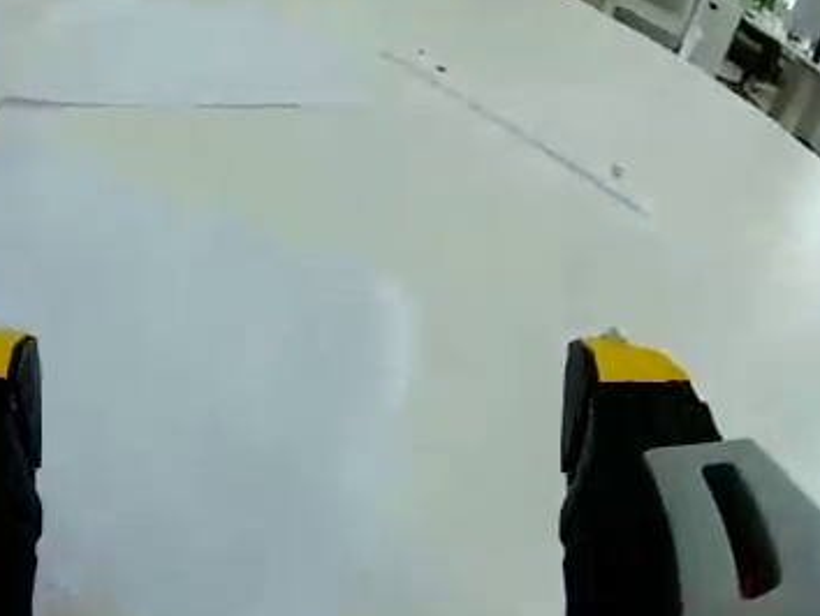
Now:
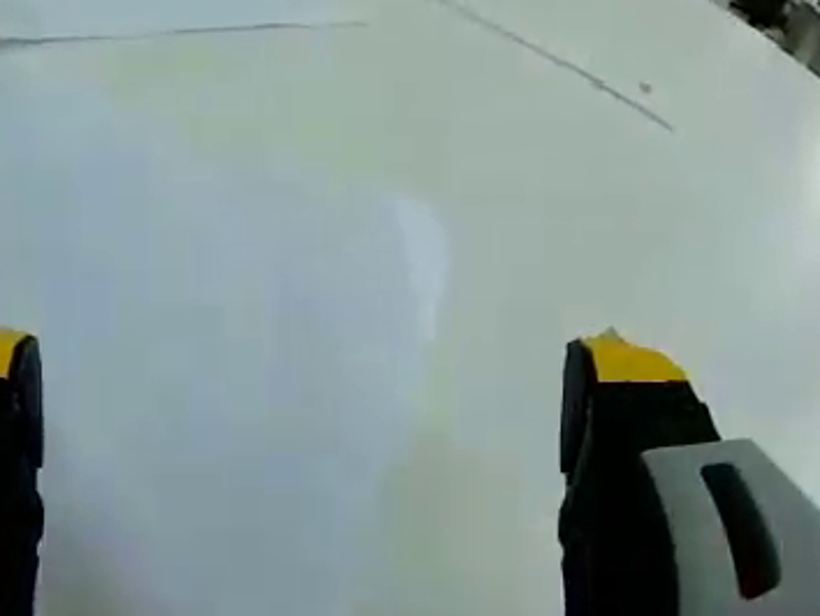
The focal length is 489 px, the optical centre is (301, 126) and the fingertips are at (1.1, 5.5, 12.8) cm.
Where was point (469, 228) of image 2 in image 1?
[443, 307]
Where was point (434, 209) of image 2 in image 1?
[412, 289]
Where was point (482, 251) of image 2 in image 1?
[455, 328]
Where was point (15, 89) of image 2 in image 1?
[37, 148]
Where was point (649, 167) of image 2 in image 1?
[616, 253]
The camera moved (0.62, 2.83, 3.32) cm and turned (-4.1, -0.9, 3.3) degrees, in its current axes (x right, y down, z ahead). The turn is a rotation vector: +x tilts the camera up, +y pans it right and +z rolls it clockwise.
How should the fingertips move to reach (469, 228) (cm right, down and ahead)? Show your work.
In image 1: (443, 307)
Lens distortion: too large to triangulate
Depth: about 21.1 cm
Right of the camera: about 7.7 cm
Down from the camera: about 4.7 cm
From the fingertips = (right, down, depth) - fingertips = (7.7, 4.7, 21.1) - (1.1, 5.5, 12.8) = (6.6, -0.8, 8.3) cm
If I closed now, would that point be between the fingertips? no
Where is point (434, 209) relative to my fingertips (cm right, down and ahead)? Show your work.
In image 1: (412, 289)
Lens distortion: too large to triangulate
Depth: about 21.9 cm
Right of the camera: about 6.2 cm
Down from the camera: about 3.9 cm
From the fingertips = (right, down, depth) - fingertips = (6.2, 3.9, 21.9) - (1.1, 5.5, 12.8) = (5.1, -1.6, 9.1) cm
If I closed now, would that point be between the fingertips? no
